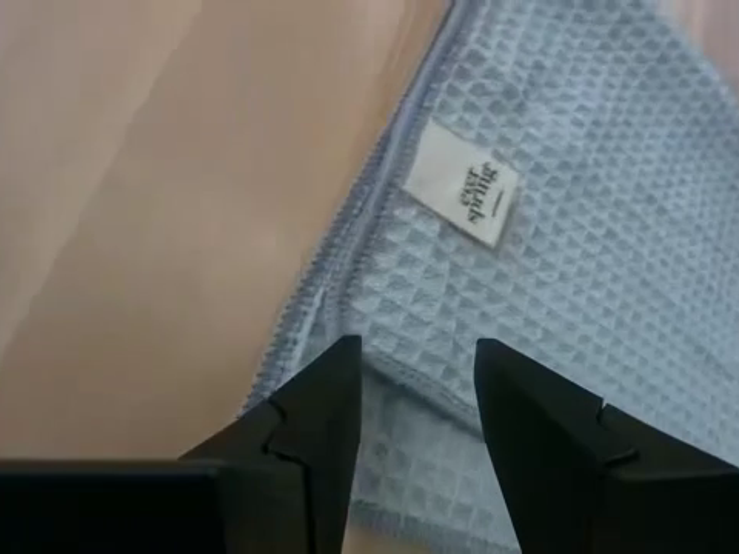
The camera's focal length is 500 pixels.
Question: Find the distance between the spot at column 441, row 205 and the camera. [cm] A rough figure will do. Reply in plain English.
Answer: The estimated depth of the spot at column 441, row 205 from the camera is 13 centimetres.

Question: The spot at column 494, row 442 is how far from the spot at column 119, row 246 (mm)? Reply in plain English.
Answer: distance from the spot at column 119, row 246 to the spot at column 494, row 442 is roughly 83 millimetres

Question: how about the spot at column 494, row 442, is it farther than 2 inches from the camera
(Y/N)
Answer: Y.

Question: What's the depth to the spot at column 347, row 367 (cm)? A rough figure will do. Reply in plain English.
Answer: Looking through the camera, the spot at column 347, row 367 is about 9 centimetres away.

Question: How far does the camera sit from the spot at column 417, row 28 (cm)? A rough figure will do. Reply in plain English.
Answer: The spot at column 417, row 28 is at a depth of 15 centimetres.

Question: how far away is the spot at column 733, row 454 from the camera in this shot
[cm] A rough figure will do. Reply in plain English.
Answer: The depth of the spot at column 733, row 454 is 18 centimetres.

